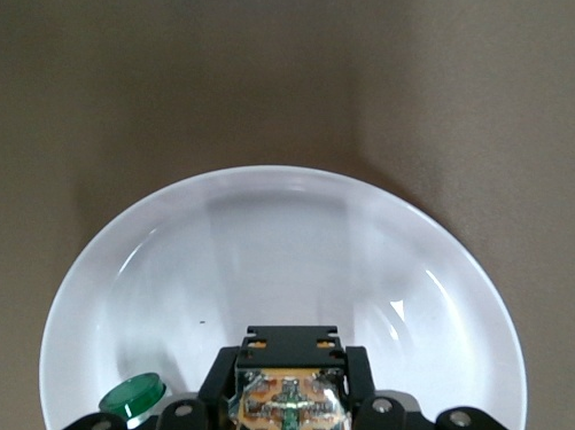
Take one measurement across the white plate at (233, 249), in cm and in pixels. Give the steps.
Actual span ≈ 16.4 cm
Opposite edges: (55, 300), (502, 301)
Span in the image = √((502 - 55)² + (301 - 300)²) = 447 px
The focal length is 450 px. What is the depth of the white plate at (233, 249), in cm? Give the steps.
Depth = focal length × actual span / span in the image = 450 × 16.4 / 447 = 16.5 cm
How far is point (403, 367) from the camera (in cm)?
17.5
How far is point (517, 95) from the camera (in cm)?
16.0
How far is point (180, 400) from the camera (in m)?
0.118
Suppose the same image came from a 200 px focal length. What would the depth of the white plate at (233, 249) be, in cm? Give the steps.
Depth = focal length × actual span / span in the image = 200 × 16.4 / 447 = 7.3 cm
